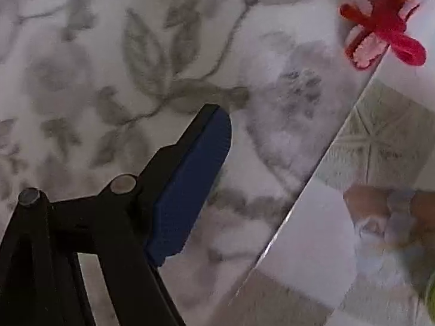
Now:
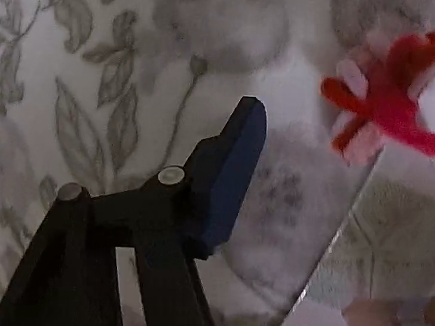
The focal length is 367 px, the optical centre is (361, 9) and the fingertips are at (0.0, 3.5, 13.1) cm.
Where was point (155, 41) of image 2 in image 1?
out of view
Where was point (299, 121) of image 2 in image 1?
[321, 39]
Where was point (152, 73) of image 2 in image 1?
[214, 4]
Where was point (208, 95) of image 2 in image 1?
[256, 19]
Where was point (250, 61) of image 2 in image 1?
out of view
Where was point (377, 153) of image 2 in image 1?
[377, 63]
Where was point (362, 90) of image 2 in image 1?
[368, 11]
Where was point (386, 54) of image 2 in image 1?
out of view
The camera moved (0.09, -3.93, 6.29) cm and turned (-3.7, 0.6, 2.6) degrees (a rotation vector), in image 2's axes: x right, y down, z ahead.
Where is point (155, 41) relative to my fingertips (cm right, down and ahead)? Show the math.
Match in image 1: out of view, so can't triangulate
Depth by eye ≈ 14.1 cm
Right of the camera ≈ -8.9 cm
Down from the camera ≈ 1.4 cm
Offset = (right, down, depth) - fingertips = (-8.9, 1.4, 14.1) - (0.0, 3.5, 13.1) = (-8.9, -2.1, 1.0) cm
Is that point where the fingertips would close? no
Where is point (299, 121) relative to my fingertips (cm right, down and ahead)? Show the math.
Match in image 1: (321, 39)
Lens distortion: small
Corrected for the turn = (321, 39) rotated by (3.7, -0.6, -2.6) degrees = (318, 17)
Parallax in y = 17 - 121 = -104 px
Pixels from centre = 17 - 9 = 8 px
Depth = (focal length × move down - pixels from centre × move ahead) / parallax = (367 × (-3.93) - 8 × 6.29) / (-104) = (-1442.31 - 50.32) / (-104) = -1492.63 / (-104) = 14.4 cm
Right of the camera ≈ -2.5 cm
Down from the camera ≈ 4.5 cm
Offset = (right, down, depth) - fingertips = (-2.5, 4.5, 14.4) - (0.0, 3.5, 13.1) = (-2.5, 1.0, 1.3) cm
Is that point where the fingertips would close? maybe
